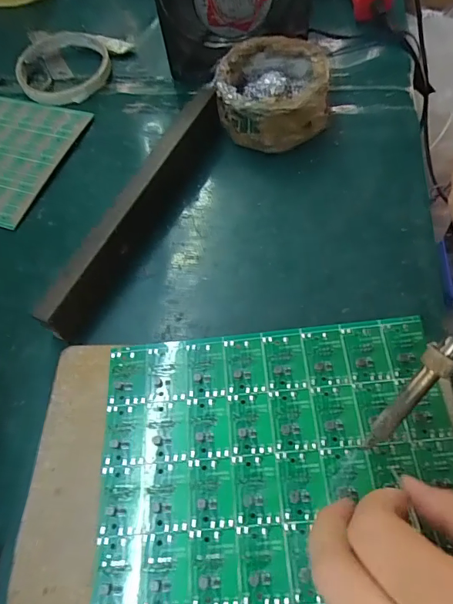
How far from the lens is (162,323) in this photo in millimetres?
271

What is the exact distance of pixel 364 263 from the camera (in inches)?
11.12

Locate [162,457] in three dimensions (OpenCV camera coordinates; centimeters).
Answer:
(-3.1, 7.6, 21.3)

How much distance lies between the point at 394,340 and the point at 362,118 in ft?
0.646

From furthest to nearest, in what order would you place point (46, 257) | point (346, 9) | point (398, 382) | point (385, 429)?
1. point (346, 9)
2. point (46, 257)
3. point (398, 382)
4. point (385, 429)

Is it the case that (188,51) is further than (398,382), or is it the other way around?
(188,51)

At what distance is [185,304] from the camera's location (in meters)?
0.276

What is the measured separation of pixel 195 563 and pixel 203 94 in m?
0.302

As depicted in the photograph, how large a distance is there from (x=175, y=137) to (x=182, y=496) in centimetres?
23.4

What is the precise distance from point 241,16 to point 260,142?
10.9 cm

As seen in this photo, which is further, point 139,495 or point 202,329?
point 202,329

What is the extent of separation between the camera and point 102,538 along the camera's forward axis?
0.647 ft

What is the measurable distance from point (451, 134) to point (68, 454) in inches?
27.26

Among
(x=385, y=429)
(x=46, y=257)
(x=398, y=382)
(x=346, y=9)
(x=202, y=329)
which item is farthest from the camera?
(x=346, y=9)

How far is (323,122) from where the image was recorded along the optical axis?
335 millimetres

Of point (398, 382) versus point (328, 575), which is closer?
point (328, 575)

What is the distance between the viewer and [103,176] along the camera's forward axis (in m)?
0.337

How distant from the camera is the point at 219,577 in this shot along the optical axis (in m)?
0.185

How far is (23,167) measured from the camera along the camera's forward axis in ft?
1.128

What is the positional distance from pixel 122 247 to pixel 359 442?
188 mm

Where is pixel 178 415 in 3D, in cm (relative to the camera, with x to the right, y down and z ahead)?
(-2.5, 5.8, 22.3)

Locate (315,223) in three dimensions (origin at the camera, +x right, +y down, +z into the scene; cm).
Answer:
(6.1, -5.4, 29.9)

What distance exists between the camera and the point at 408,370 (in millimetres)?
223
